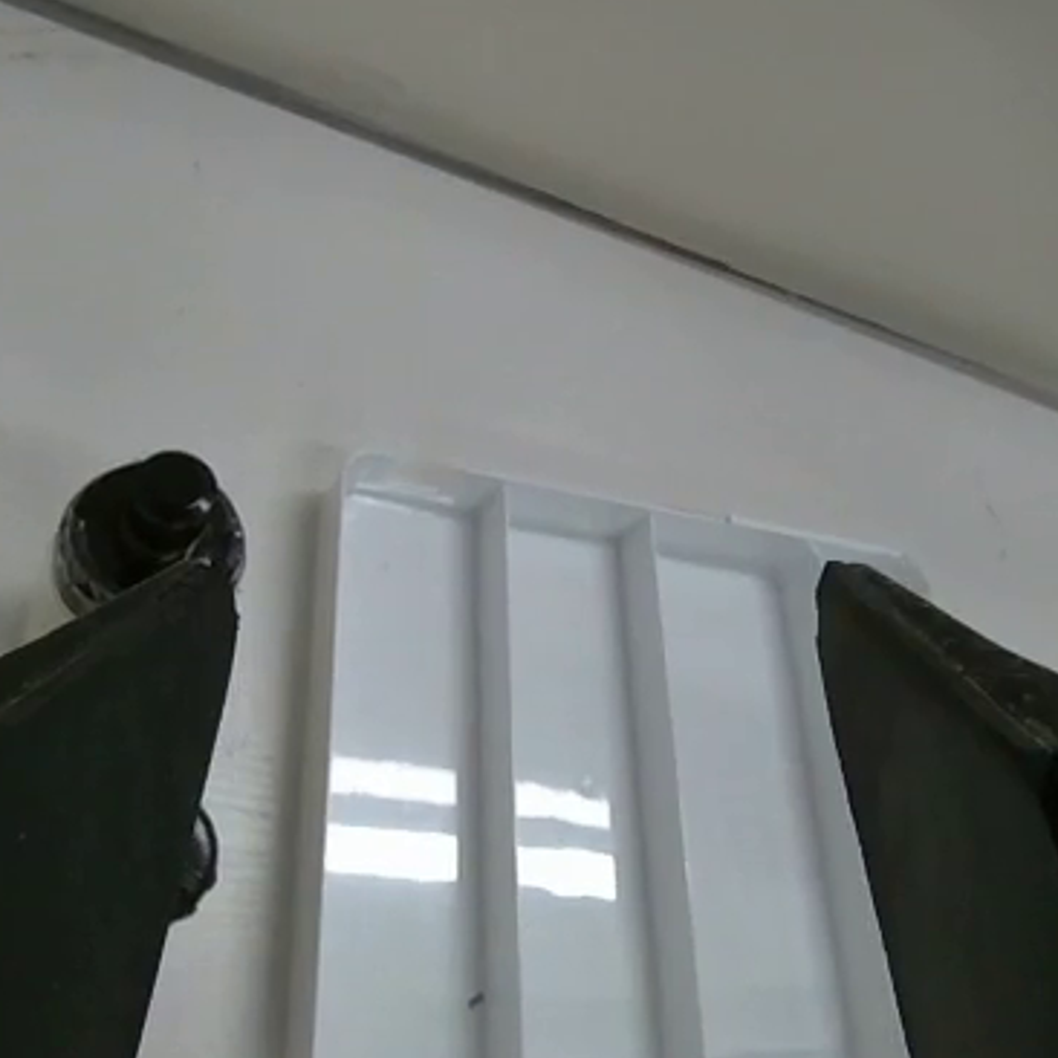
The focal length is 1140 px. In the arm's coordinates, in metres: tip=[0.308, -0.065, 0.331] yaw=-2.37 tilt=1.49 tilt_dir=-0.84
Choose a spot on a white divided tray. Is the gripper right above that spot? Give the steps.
White divided tray: pixel (588, 900)
Where the gripper would land: (125, 972)
Offset right in the picture ≈ 0.183 m
Offset up in the picture ≈ 0.043 m
Picture right, in the arm's axes = (cos(yaw), sin(yaw)) = (cos(-2.37), sin(-2.37)) = (-0.717, -0.697)
Picture up, in the arm's axes = (-sin(yaw), cos(yaw)) = (0.697, -0.717)
Move = offset right * picture right + offset up * picture up = 0.183 * (-0.717, -0.697) + 0.043 * (0.697, -0.717) = (-0.101, -0.158) m
New position = tip + move = (0.308, -0.065) + (-0.101, -0.158) = (0.207, -0.223) m
Distance to move = sqrt((-0.101)^2 + (-0.158)^2) = 0.188 m
Lined up (within 0.02 m)? 0.188 >= 0.02, so no
